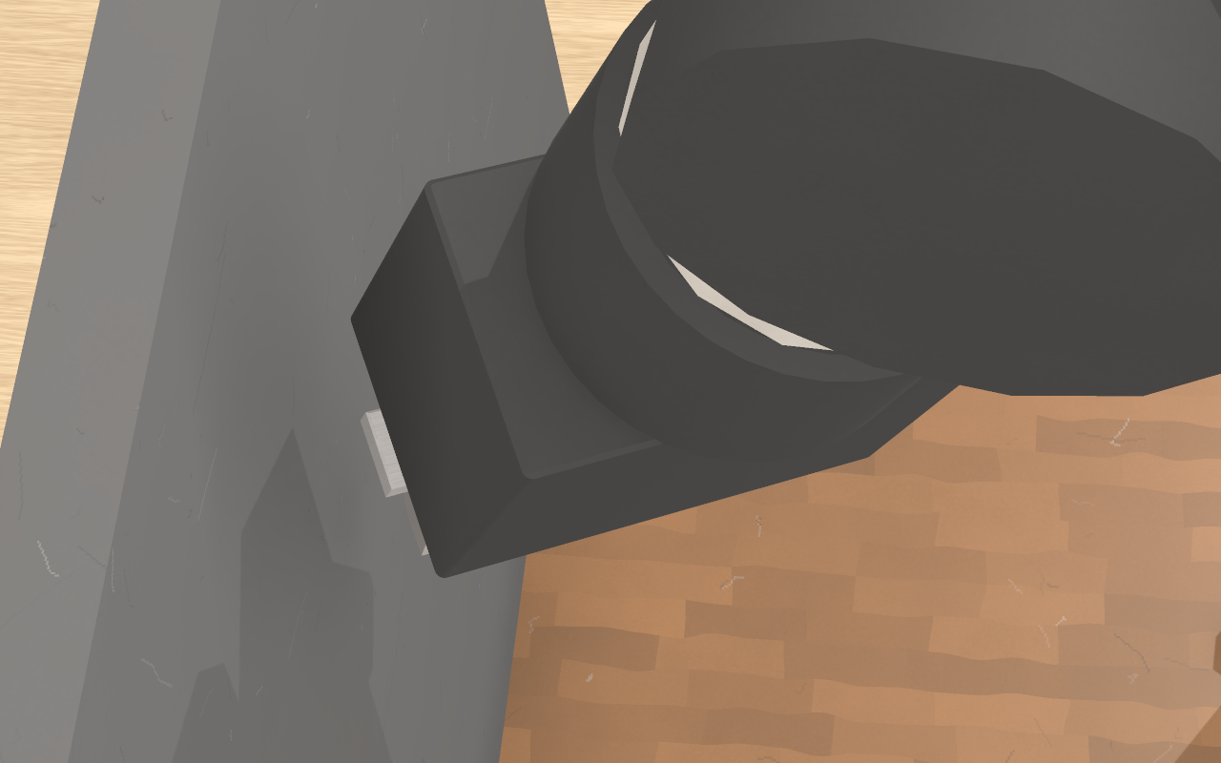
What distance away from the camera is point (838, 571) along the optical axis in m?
0.749

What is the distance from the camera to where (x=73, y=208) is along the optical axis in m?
0.421

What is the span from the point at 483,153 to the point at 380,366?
20.2 cm

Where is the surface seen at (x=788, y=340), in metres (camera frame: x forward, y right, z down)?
(0.377, 0.025, -0.006)

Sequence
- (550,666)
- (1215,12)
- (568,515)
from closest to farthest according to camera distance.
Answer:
(1215,12)
(568,515)
(550,666)

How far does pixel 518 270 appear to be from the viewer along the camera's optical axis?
0.422m

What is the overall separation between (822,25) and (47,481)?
0.168 metres

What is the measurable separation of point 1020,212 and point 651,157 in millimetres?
43

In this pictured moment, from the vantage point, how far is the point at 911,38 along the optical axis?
0.276 metres

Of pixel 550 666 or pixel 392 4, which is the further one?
pixel 550 666

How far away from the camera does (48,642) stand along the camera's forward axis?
1.279ft

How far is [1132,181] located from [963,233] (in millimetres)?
26

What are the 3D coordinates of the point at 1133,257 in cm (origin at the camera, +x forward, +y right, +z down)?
(30.3, 5.9, -1.4)

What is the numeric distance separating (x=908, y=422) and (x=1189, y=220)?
0.186 meters

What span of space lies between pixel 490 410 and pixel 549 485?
0.015 m

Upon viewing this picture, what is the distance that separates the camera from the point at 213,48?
432mm

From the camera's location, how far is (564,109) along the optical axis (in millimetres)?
781

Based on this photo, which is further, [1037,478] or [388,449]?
[1037,478]

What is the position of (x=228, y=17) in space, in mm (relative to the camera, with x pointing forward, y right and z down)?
(439, -62, -59)

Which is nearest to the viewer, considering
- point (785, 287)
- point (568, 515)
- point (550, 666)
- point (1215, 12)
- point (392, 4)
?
point (1215, 12)

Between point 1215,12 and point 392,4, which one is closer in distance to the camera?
point 1215,12

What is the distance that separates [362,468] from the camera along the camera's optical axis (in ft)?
1.815

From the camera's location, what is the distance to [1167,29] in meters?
0.280
